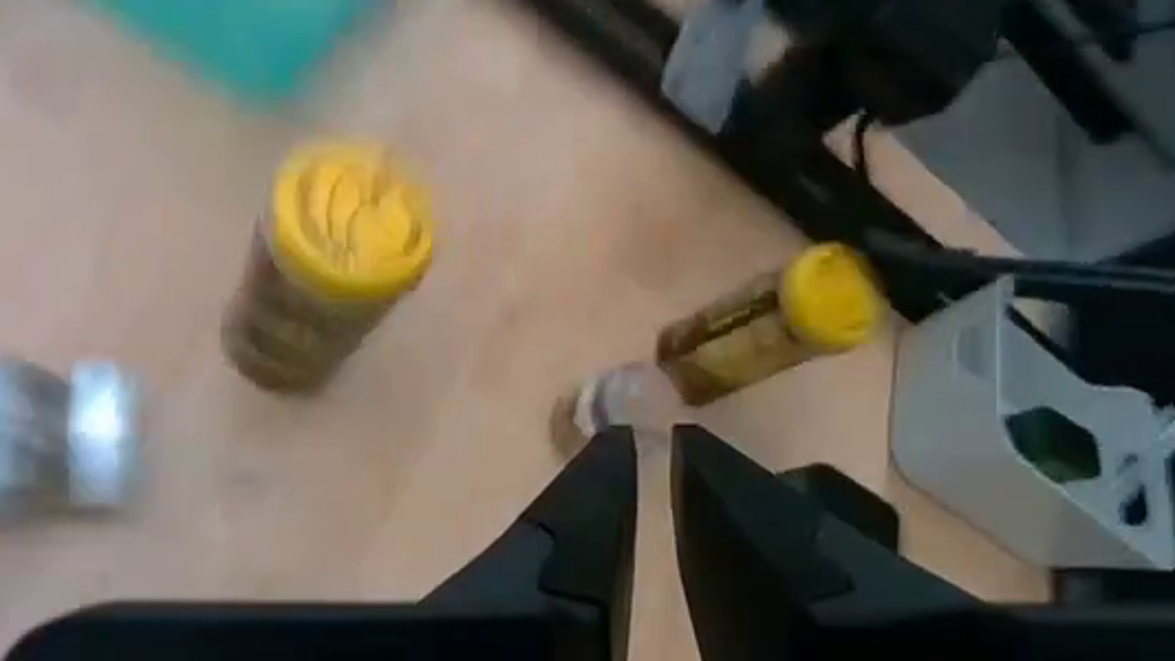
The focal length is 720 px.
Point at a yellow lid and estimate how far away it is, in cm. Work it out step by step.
Position in the image: (349, 221)
Edge pixels: (271, 217), (432, 228)
Size in pixels = √((432 − 271)² + (228 − 217)²) = 161 px
True size ≈ 4.7 cm
Depth = focal length × true size ÷ size in pixels = 720 × 4.7 ÷ 161 = 21.0 cm
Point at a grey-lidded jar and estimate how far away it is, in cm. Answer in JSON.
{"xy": [3, 441], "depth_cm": 20.1}
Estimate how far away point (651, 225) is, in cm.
42.1
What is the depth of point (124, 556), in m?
0.239
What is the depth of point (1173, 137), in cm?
83.8
